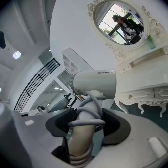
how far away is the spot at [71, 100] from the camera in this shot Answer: Around 222.0 cm.
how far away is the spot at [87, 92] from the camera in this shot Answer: Around 10.4 cm.
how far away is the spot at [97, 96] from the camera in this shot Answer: Around 9.6 cm.
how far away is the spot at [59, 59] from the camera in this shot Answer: Around 245.7 cm.
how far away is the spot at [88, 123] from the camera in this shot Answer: Around 6.3 cm.
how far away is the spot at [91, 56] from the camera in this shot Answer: Around 89.0 cm.
